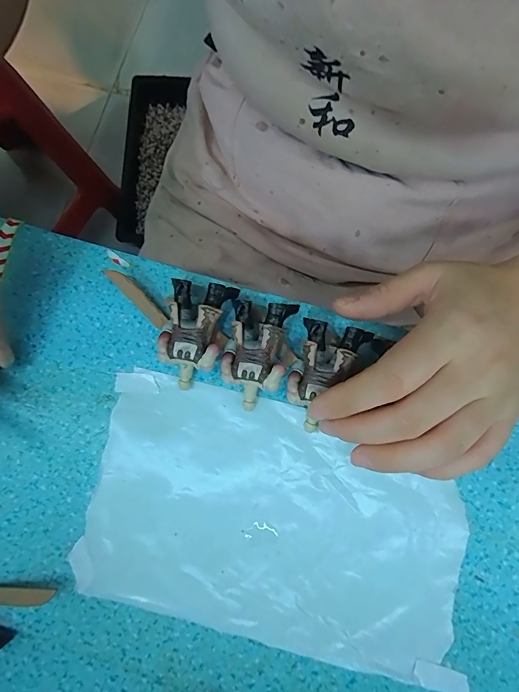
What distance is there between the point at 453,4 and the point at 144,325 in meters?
0.208

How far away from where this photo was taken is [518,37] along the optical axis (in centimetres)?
16.0

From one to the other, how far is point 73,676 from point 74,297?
0.200 meters

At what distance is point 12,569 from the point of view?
208mm

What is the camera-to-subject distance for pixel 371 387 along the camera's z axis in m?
0.177

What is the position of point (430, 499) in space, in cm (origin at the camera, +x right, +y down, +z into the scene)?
(9.3, 8.3, 21.2)

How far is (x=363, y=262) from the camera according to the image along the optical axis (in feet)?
1.142

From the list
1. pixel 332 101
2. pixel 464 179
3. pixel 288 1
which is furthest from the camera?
pixel 464 179

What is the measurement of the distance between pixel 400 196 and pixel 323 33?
0.459 feet

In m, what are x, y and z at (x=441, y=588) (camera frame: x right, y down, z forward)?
(0.094, 0.125, 0.203)

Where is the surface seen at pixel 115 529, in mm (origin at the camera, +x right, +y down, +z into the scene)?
(-77, 98, 210)

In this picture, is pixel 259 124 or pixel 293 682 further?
pixel 259 124

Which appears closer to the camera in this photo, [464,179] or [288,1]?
[288,1]

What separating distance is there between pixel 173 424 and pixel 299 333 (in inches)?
3.52

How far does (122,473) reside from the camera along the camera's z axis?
216 mm

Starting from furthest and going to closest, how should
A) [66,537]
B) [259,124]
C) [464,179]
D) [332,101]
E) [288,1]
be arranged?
[259,124], [464,179], [332,101], [66,537], [288,1]

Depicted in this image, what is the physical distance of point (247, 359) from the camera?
0.211 m

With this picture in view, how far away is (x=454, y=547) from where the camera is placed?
0.207 metres

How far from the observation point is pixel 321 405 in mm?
191

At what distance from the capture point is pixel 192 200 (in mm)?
378

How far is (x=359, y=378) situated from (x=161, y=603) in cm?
15.4

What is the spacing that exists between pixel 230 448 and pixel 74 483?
0.088 metres
